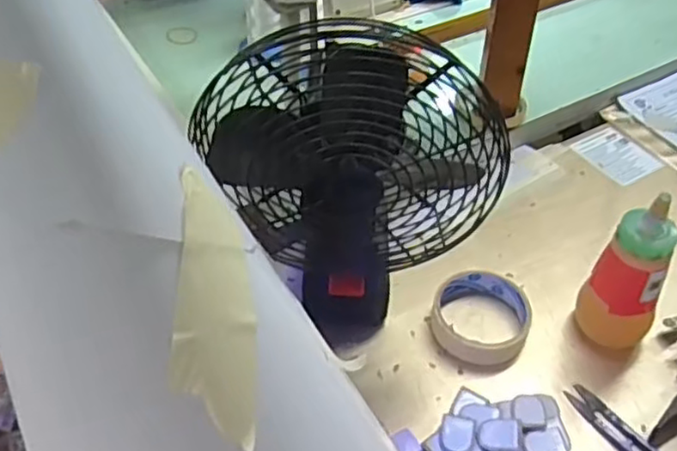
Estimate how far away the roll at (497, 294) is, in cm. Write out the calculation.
Opposite edges: (429, 318), (532, 318)
True size ≈ 9.2 cm
Apparent size = 532 − 429 = 103 px
Focal length ≈ 690 px
Distance from the camera = focal length × true size / apparent size = 690 × 9.2 / 103 = 61.6 cm
